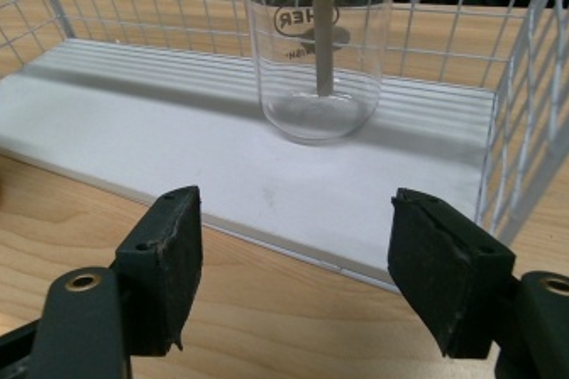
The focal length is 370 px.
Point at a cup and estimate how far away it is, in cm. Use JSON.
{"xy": [319, 38], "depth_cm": 17.4}
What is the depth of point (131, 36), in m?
0.393
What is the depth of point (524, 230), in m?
0.181
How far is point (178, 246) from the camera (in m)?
0.081
